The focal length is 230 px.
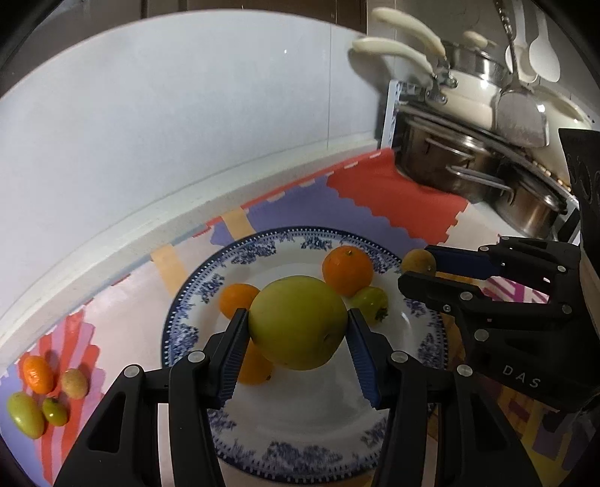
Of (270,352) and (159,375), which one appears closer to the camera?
(159,375)

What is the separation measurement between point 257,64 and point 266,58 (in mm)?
13

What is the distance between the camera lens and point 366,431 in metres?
0.106

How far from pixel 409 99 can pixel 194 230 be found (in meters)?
0.406

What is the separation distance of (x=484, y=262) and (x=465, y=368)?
83 millimetres

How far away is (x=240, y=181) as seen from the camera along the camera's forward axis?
246 mm

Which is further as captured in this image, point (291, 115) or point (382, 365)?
point (291, 115)

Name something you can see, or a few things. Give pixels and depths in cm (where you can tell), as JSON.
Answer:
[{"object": "small green fruit", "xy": [369, 302], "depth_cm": 15.5}, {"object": "blue-and-white plate", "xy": [263, 453]}, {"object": "colourful mat", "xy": [394, 202], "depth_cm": 29.6}, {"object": "large yellow-green pear", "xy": [298, 322], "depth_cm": 9.3}]

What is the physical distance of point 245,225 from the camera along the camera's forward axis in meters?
0.245

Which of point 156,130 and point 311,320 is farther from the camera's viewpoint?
point 156,130

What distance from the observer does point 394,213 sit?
0.278 meters

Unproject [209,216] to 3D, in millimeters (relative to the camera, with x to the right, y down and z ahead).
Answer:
(-95, -41, 234)

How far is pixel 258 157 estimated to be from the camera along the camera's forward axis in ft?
0.832

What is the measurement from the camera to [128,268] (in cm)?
18.9

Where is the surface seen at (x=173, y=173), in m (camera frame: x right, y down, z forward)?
(-0.123, -0.080, 0.195)

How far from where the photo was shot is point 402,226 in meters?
0.260

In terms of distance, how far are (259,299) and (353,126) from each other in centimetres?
34.3

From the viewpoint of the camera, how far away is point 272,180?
0.880 feet
